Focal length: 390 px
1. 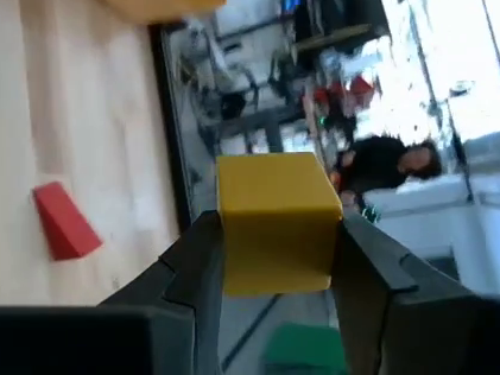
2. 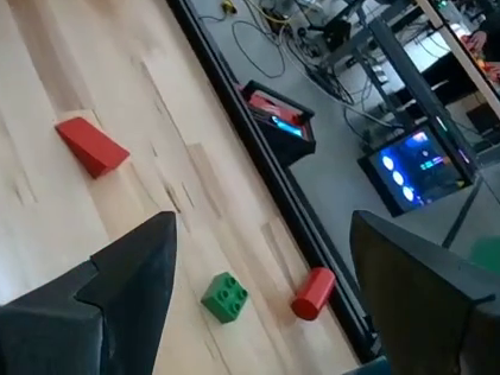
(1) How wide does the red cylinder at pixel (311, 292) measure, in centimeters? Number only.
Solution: 3.2
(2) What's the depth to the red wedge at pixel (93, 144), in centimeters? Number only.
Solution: 34.0
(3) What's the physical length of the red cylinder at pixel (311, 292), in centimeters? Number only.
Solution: 6.7
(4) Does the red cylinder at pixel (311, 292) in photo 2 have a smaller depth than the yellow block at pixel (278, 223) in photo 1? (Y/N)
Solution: N.
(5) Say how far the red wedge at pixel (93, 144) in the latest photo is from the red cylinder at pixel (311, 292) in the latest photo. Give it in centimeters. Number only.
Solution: 27.5
